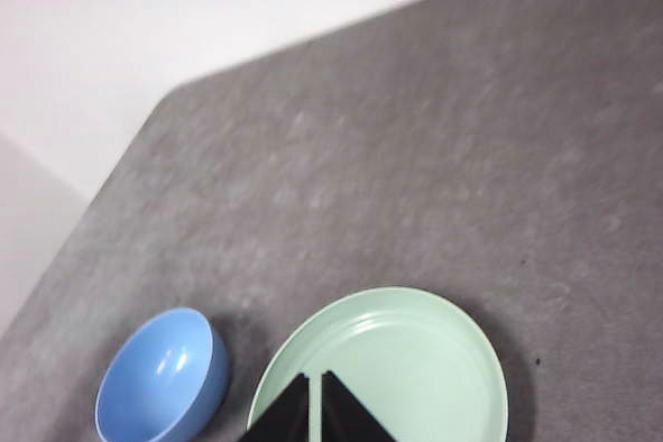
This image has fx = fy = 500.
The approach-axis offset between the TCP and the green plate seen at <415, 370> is 22 cm.
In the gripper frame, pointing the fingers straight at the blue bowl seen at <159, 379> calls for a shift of 15 cm to the left and 22 cm down.
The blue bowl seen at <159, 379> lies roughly 42 cm from the fingertips.
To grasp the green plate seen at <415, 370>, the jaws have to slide right.
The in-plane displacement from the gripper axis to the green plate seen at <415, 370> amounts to 8 cm to the right and 14 cm down.
